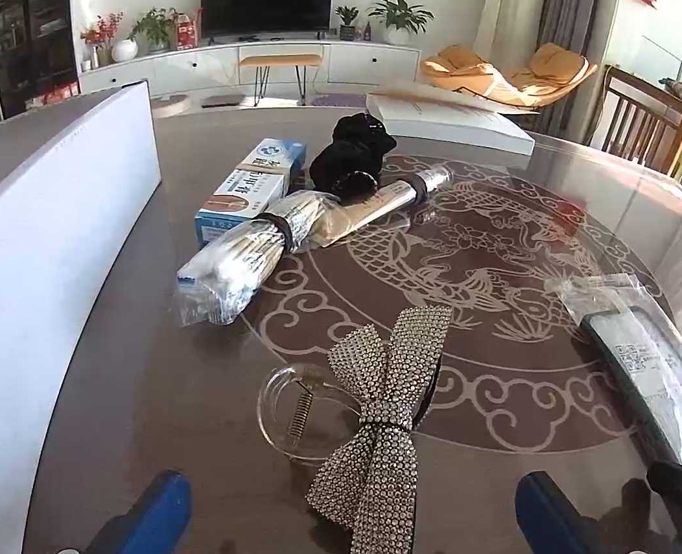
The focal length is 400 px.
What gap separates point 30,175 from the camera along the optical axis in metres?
0.139

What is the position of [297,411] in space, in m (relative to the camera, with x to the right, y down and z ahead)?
(-0.019, 0.058, 0.165)

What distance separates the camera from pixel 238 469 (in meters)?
0.142

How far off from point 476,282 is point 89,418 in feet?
0.763

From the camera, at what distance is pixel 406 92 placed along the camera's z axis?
0.503 m

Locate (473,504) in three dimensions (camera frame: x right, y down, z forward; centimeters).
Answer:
(5.4, 8.8, 13.4)

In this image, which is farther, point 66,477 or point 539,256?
point 539,256

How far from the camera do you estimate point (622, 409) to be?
174 millimetres

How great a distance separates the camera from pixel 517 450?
6.06 inches

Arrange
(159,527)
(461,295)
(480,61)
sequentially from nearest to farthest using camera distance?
(159,527) < (461,295) < (480,61)

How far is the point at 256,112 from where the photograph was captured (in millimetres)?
509

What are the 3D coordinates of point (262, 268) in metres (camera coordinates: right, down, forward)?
(-0.041, -0.005, 0.208)

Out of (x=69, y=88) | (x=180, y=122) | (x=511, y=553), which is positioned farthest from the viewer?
(x=69, y=88)

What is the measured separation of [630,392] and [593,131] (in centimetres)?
253.1

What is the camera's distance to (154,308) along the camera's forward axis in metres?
0.210

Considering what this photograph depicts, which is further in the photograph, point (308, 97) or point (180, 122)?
point (308, 97)

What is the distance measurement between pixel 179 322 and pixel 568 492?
211 mm

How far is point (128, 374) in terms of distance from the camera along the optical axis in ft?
0.571

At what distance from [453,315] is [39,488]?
0.231 meters

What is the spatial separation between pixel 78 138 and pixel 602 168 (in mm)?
646

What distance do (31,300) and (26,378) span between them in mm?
36

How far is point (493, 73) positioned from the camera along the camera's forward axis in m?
1.657

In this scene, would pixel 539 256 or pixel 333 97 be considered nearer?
pixel 539 256
